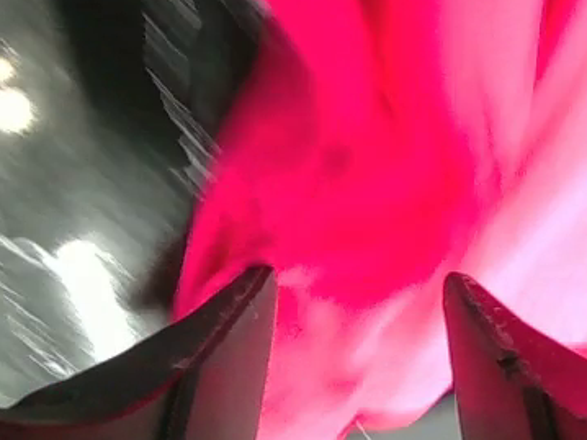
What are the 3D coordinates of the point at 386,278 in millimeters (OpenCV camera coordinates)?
(23, 14, 154)

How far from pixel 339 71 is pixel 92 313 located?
0.085 metres

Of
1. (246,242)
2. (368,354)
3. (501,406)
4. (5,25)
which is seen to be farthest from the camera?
(368,354)

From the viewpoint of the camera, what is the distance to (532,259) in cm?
17.1

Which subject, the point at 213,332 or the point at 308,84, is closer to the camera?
the point at 213,332

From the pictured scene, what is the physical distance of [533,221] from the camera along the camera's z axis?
0.162 meters

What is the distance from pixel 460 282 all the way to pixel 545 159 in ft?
0.142

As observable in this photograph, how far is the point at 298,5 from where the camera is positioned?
0.387 feet

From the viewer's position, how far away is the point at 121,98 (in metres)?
0.126

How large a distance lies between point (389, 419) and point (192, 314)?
0.114 metres

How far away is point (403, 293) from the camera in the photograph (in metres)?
0.157

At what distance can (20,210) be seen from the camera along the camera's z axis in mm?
137

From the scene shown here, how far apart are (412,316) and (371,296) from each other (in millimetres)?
16

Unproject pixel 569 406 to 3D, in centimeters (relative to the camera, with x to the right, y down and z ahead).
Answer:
(3.1, 2.1, 6.8)

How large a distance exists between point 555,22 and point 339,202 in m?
0.060

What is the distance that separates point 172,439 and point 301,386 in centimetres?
9.8

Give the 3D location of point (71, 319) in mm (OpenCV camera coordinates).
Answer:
(-53, 24, 160)

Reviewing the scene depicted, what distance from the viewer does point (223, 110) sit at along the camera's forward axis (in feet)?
0.432

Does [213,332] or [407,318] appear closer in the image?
[213,332]

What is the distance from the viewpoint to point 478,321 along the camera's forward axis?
0.107m

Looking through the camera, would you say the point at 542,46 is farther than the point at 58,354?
No

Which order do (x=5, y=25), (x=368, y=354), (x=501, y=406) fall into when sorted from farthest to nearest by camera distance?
(x=368, y=354) → (x=5, y=25) → (x=501, y=406)

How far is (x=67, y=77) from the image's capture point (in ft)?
0.396
